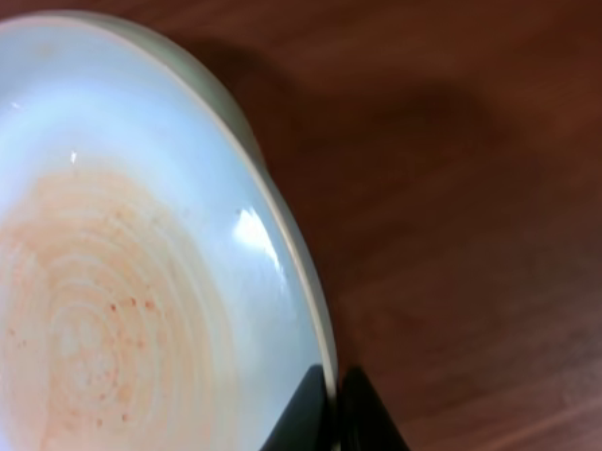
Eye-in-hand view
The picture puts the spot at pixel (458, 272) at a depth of 0.209 meters.
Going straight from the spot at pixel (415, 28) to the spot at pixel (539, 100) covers 0.073 meters.
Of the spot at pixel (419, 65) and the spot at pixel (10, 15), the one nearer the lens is the spot at pixel (419, 65).
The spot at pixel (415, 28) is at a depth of 0.223 meters.
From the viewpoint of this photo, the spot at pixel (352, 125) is 0.223 meters away.
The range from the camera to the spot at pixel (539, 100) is 0.211 meters.
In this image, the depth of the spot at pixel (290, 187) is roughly 0.225 meters.
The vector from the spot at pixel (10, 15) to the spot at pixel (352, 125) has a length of 0.201 meters.
